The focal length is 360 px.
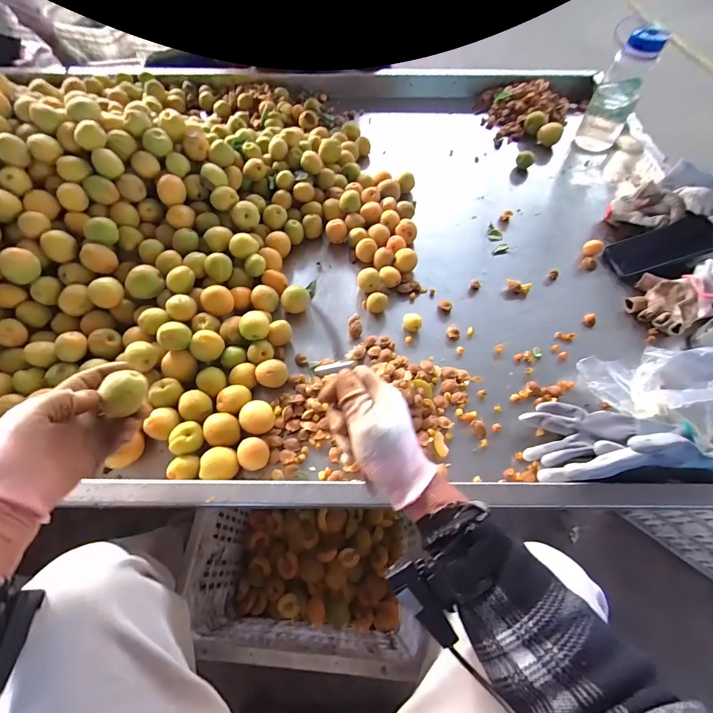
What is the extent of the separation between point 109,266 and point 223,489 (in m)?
0.414

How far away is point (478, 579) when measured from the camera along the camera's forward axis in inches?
10.94

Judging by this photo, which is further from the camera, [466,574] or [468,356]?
[468,356]

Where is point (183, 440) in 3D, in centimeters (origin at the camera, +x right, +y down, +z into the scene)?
(-21.7, 10.6, 44.8)

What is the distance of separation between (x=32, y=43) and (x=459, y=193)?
70.10 inches

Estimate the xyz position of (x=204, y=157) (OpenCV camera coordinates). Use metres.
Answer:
(-0.271, -0.355, 0.636)

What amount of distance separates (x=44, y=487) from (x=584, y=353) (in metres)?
0.698

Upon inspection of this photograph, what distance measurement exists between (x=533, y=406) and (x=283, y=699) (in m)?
0.663

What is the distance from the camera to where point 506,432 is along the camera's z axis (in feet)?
1.665

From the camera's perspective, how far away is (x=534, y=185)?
780mm

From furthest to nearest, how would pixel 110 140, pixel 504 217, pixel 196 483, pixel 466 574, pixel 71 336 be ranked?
1. pixel 504 217
2. pixel 110 140
3. pixel 71 336
4. pixel 196 483
5. pixel 466 574

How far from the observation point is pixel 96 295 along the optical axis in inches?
21.06

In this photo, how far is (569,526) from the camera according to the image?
0.847 m

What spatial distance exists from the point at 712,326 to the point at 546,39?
1256 millimetres

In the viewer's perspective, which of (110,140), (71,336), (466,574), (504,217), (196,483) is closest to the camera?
(466,574)

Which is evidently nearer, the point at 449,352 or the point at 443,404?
the point at 443,404

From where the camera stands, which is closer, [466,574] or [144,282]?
[466,574]

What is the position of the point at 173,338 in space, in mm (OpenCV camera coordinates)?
(-252, -24, 491)

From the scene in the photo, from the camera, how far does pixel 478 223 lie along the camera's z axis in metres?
0.712

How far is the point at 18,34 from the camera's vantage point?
4.271 ft

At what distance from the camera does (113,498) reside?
406 mm

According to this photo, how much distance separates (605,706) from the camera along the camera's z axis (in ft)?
0.778

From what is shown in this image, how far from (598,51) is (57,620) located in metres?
1.652
